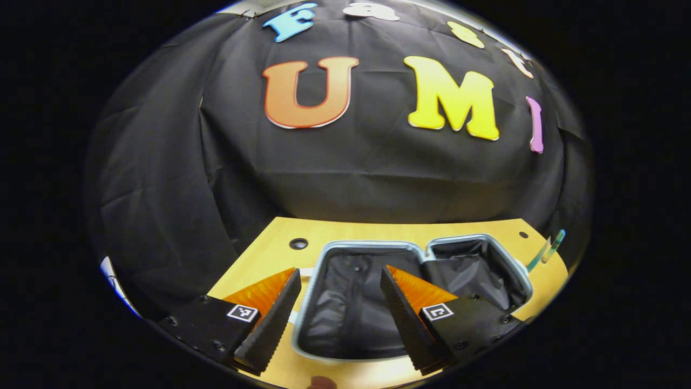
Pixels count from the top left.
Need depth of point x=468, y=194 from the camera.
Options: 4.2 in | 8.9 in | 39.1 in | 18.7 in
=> 18.7 in
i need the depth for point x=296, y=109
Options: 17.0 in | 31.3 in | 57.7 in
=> 17.0 in
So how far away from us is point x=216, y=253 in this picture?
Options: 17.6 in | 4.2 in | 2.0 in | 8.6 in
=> 17.6 in
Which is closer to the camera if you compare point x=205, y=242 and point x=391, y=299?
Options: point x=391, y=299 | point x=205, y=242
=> point x=391, y=299
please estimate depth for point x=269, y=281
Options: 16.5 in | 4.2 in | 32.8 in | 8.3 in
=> 4.2 in
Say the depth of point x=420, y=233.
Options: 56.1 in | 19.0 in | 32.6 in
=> 19.0 in
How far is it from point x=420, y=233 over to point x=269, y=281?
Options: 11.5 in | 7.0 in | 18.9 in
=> 18.9 in
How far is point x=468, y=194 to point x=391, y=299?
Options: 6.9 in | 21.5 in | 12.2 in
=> 21.5 in
